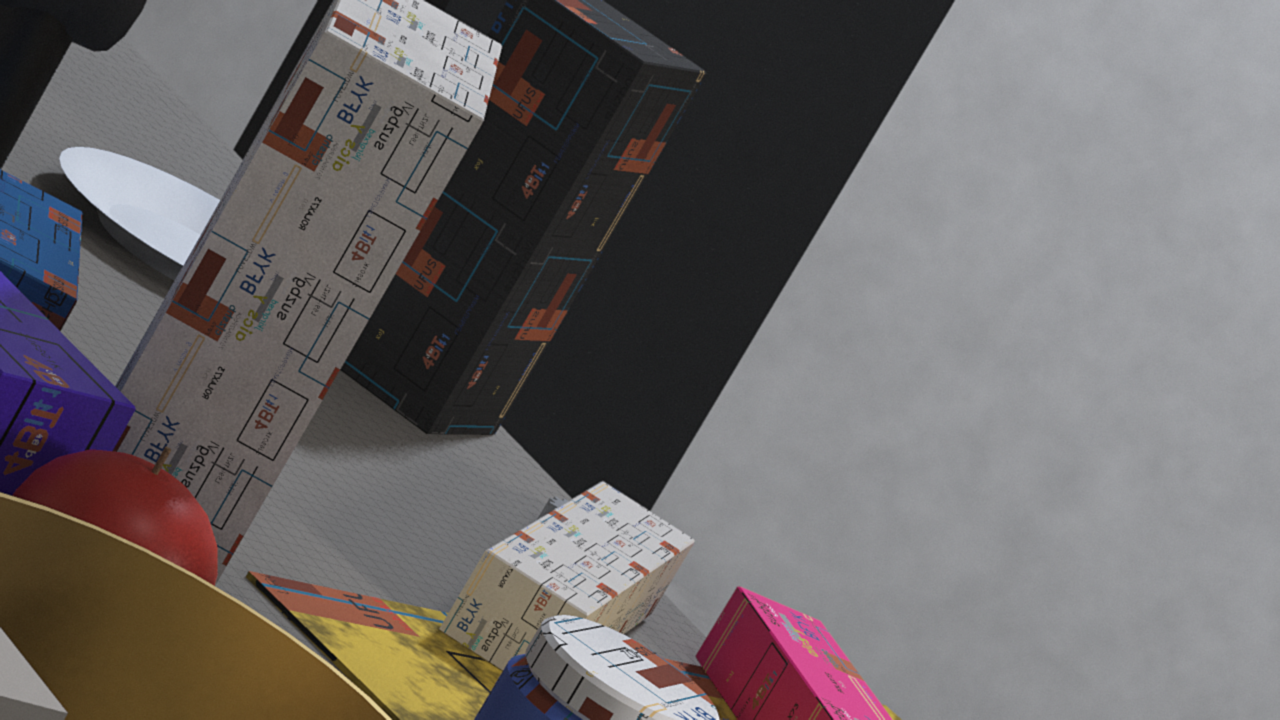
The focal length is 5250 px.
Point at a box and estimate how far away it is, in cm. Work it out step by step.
Pixel: (522, 212)
Edges: (390, 406), (621, 13)
Size in pixels = √((621 - 390)² + (406 - 13)²) = 456 px
Physical size ≈ 20.6 cm
Distance = focal length · physical size / size in pixels = 5250 · 20.6 / 456 = 237.2 cm
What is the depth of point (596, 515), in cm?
221.7
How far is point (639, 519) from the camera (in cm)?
224.8
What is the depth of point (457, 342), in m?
2.351
